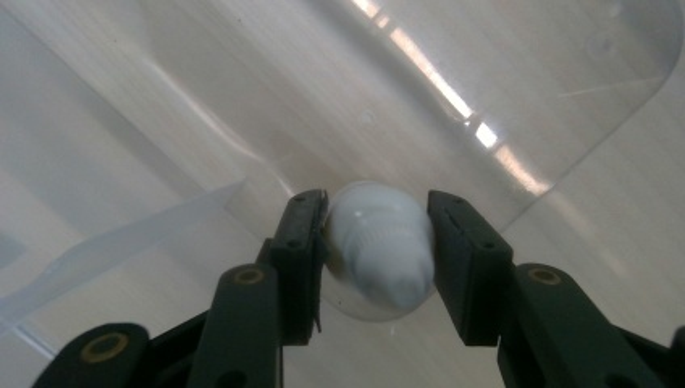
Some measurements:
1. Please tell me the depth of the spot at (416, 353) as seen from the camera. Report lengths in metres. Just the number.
0.161
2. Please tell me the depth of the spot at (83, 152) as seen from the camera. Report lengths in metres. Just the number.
0.150
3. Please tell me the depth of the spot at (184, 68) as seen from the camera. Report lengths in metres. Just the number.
0.140
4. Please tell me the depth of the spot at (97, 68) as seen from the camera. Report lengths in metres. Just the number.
0.143
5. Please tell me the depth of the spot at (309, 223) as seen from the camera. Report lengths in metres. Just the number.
0.086
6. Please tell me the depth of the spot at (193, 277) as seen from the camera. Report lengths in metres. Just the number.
0.159
